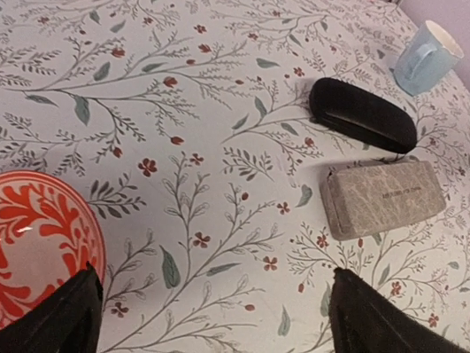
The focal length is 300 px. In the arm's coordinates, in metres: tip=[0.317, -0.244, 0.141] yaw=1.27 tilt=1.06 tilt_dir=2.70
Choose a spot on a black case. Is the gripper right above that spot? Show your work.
Black case: at (345, 108)
Where the gripper would land: (169, 302)
Error right in the image ≈ 0.178 m
Error up in the image ≈ 0.196 m
Image right, in the arm's axes = (cos(yaw), sin(yaw)) = (cos(1.27), sin(1.27)) = (0.296, 0.955)
Image up, in the arm's axes = (-sin(yaw), cos(yaw)) = (-0.955, 0.296)
Move = error right × image right + error up × image up = 0.178 × (0.296, 0.955) + 0.196 × (-0.955, 0.296) = (-0.134, 0.228) m
Target = tip + move = (0.317, -0.244) + (-0.134, 0.228) = (0.183, -0.016) m
Length of the move = √((-0.134)² + 0.228²) = 0.264 m
Lined up (within 0.02 m)? 0.264 ≥ 0.02, so no
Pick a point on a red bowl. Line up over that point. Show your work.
Red bowl: at (23, 232)
Where the gripper would land: (169, 302)
Error right in the image ≈ -0.118 m
Error up in the image ≈ 0.036 m
Image right, in the arm's axes = (cos(yaw), sin(yaw)) = (cos(1.27), sin(1.27)) = (0.296, 0.955)
Image up, in the arm's axes = (-sin(yaw), cos(yaw)) = (-0.955, 0.296)
Move = error right × image right + error up × image up = -0.118 × (0.296, 0.955) + 0.036 × (-0.955, 0.296) = (-0.069, -0.102) m
Target = tip + move = (0.317, -0.244) + (-0.069, -0.102) = (0.248, -0.346) m
Length of the move = √((-0.069)² + (-0.102)²) = 0.123 m
Lined up already (within 0.02 m)? 0.123 ≥ 0.02, so no
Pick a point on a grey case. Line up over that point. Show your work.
Grey case: at (367, 200)
Where the gripper would land: (169, 302)
Error right in the image ≈ 0.172 m
Error up in the image ≈ 0.084 m
Image right, in the arm's axes = (cos(yaw), sin(yaw)) = (cos(1.27), sin(1.27)) = (0.296, 0.955)
Image up, in the arm's axes = (-sin(yaw), cos(yaw)) = (-0.955, 0.296)
Move = error right × image right + error up × image up = 0.172 × (0.296, 0.955) + 0.084 × (-0.955, 0.296) = (-0.029, 0.189) m
Target = tip + move = (0.317, -0.244) + (-0.029, 0.189) = (0.288, -0.055) m
Length of the move = √((-0.029)² + 0.189²) = 0.191 m
Lined up already (within 0.02 m)? 0.191 ≥ 0.02, so no
